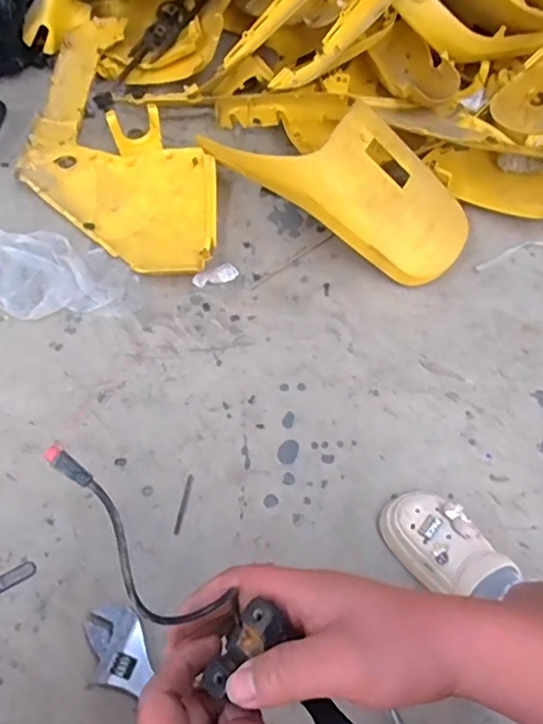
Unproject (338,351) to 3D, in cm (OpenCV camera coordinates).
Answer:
(12.2, -1.9, 103.9)

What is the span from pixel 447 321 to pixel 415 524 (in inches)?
16.71

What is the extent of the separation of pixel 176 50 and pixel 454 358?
1055mm

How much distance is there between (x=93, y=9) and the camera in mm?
1525

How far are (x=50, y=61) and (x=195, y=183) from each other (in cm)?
62.4

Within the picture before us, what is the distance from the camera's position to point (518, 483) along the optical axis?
908 mm

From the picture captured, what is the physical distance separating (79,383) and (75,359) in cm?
5.1

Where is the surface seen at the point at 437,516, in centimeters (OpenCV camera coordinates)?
(23.8, 22.1, 80.8)

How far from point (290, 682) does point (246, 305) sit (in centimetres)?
87.2

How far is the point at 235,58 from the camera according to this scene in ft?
4.435

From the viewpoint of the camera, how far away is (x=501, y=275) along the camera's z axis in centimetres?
112.4

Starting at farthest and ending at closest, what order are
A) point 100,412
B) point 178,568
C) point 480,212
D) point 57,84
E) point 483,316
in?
1. point 57,84
2. point 480,212
3. point 483,316
4. point 100,412
5. point 178,568

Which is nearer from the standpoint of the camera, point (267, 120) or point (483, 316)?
point (483, 316)

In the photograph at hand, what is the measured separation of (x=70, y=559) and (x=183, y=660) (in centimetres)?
61.1

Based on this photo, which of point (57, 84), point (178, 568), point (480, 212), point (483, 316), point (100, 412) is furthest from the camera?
point (57, 84)

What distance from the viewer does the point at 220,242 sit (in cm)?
117.7

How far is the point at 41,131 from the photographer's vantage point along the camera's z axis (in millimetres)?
1311

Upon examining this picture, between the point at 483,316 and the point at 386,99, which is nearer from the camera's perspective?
the point at 483,316

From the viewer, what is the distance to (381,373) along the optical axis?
1015mm

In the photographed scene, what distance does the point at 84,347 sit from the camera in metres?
1.036

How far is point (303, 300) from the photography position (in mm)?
1095

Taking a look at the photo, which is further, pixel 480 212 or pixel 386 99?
pixel 386 99

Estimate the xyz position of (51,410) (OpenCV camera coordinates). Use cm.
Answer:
(-36.9, 8.1, 95.8)
